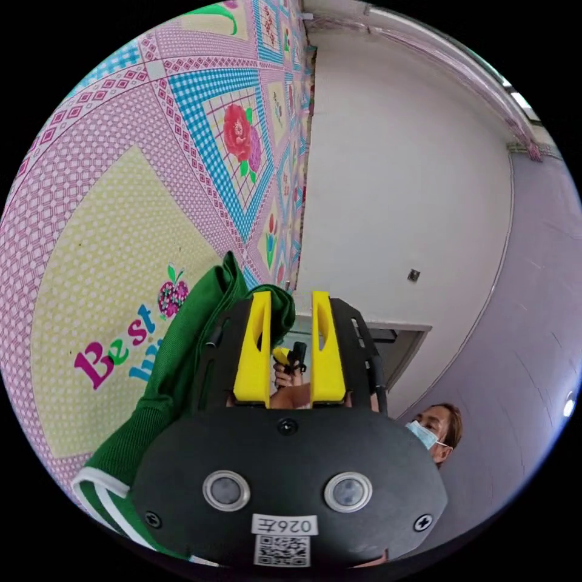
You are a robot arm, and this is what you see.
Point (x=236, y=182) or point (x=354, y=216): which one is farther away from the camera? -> Point (x=354, y=216).
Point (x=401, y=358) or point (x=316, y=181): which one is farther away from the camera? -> Point (x=401, y=358).
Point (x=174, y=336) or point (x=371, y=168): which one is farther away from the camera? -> Point (x=371, y=168).
